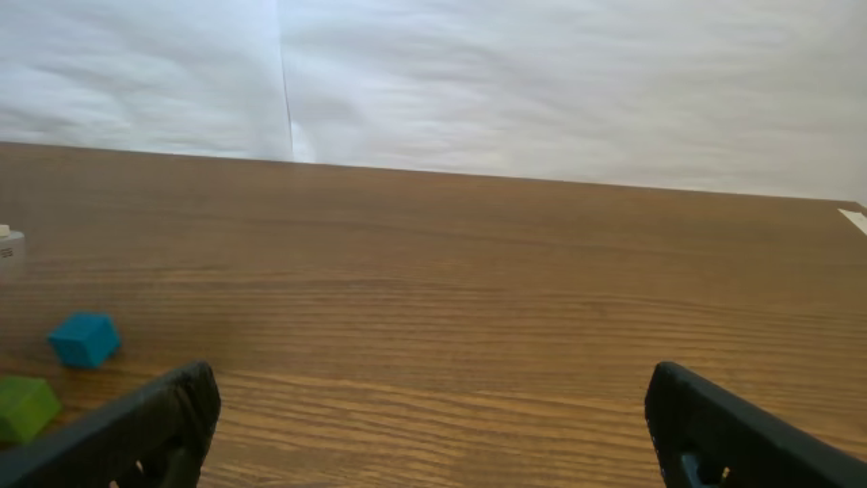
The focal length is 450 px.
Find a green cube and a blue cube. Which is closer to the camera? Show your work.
Green cube: pixel (29, 400), depth ≈ 25.6 cm
Blue cube: pixel (86, 339), depth ≈ 30.3 cm
Depths: 25.6 < 30.3
Answer: green cube
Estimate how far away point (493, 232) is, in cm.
49.9
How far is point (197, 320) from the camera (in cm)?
35.8
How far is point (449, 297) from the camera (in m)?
0.398
